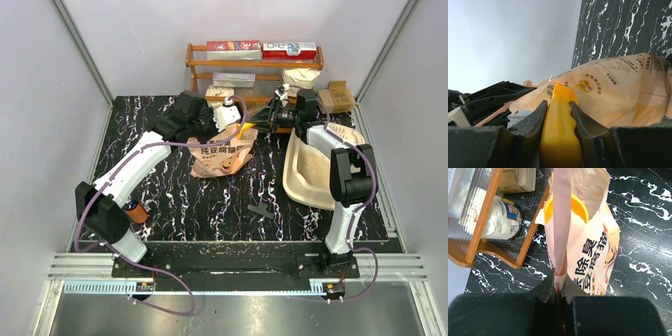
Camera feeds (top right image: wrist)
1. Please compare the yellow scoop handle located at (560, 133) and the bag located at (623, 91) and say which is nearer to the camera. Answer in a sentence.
The yellow scoop handle is closer to the camera.
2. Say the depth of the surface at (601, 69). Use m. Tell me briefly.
Looks like 0.193 m.
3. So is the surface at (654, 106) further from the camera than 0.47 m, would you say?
Nope
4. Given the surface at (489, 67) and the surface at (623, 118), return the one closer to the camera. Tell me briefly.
Closer: the surface at (623, 118)
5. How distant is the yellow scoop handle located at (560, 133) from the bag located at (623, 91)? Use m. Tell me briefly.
Somewhere around 0.131 m.
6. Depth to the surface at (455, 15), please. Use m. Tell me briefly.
0.615 m, roughly.
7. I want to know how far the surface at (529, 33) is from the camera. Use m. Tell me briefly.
Approximately 0.711 m.
